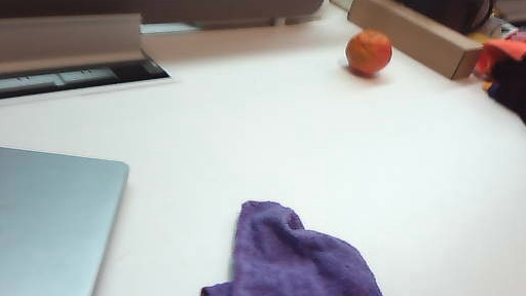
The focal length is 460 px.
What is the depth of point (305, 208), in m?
0.504
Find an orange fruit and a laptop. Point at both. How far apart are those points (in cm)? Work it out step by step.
Orange fruit: pixel (370, 47), depth ≈ 82.6 cm
Laptop: pixel (26, 218), depth ≈ 38.1 cm
Difference across the image ≈ 44.0 cm
Depth difference = 82.6 - 38.1 = 44.5 cm
Total distance = sqrt(difference across the image^2 + depth difference^2) = sqrt(44.0^2 + 44.5^2) = 62.6 cm
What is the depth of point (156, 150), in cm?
53.3
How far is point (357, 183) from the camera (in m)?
0.564
